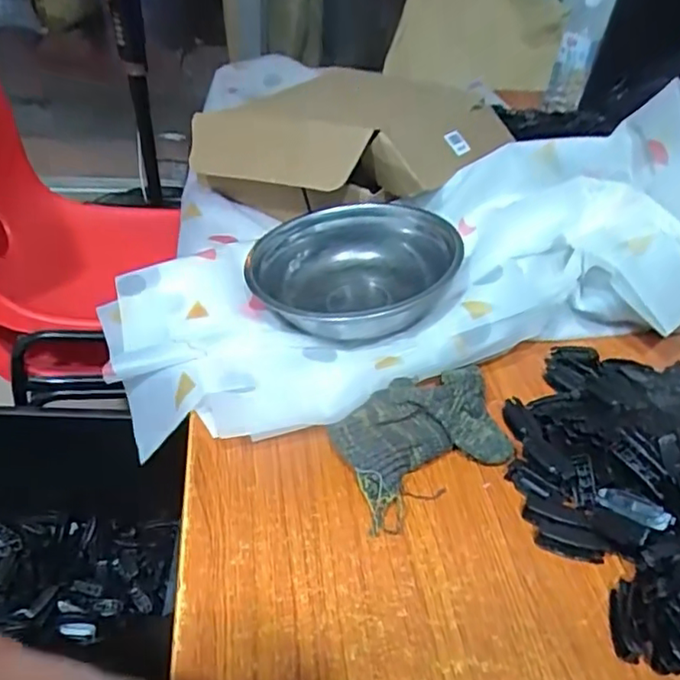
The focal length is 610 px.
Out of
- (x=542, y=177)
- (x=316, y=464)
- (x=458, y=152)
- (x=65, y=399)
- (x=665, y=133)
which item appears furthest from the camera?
(x=65, y=399)

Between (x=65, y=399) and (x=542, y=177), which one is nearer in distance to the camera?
(x=542, y=177)

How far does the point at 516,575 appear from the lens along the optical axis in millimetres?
414

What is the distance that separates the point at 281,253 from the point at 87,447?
1.534ft

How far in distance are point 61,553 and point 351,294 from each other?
25.19 inches

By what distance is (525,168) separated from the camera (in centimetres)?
64.4

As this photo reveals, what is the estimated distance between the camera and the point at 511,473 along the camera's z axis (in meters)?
0.477

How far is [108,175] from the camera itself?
177.2cm

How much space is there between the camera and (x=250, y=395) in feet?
1.623

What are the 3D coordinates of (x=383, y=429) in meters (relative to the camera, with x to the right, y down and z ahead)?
(0.035, 0.071, 0.478)

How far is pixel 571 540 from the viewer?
42.6 centimetres

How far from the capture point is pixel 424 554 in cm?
42.3

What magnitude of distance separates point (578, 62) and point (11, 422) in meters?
1.023

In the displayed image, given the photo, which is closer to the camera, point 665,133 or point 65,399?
point 665,133

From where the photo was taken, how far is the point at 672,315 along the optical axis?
56.8cm

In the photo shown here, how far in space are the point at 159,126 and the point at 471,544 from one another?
1727mm

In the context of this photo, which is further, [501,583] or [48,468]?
[48,468]

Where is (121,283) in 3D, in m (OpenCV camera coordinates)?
(-0.232, -0.060, 0.656)

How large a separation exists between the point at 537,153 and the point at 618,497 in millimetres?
377

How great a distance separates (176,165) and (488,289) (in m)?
1.452

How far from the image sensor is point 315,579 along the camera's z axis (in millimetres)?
401

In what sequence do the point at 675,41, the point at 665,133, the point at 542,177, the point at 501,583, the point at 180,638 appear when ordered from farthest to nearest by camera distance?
1. the point at 675,41
2. the point at 542,177
3. the point at 665,133
4. the point at 501,583
5. the point at 180,638

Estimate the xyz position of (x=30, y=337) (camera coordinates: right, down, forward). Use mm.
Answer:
(-419, -3, 841)
